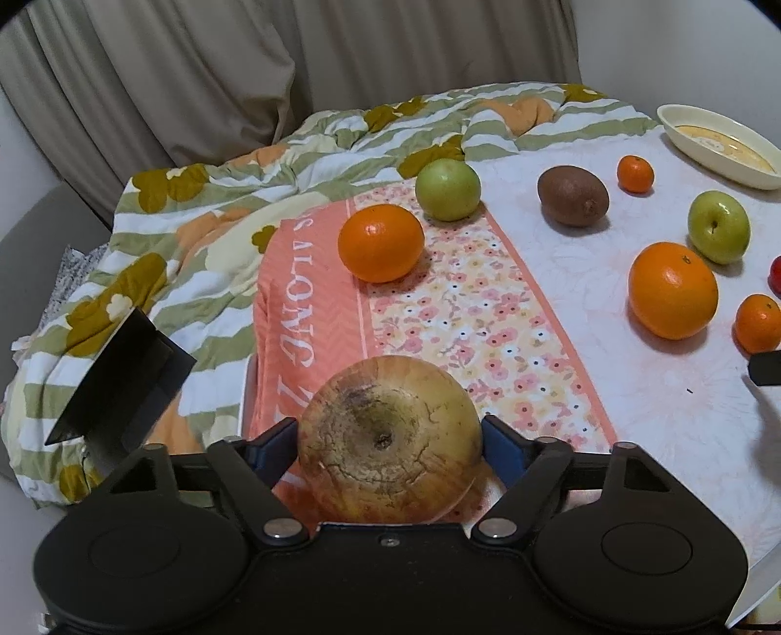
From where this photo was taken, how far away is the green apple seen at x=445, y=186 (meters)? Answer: About 0.257 meters.
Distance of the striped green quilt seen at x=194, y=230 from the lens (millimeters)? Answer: About 765 millimeters.
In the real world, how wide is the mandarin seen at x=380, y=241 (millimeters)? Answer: About 58 millimeters.
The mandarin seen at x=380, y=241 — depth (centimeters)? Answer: About 22.8 centimeters.
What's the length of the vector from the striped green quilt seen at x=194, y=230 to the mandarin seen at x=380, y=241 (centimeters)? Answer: About 74.3 centimeters.
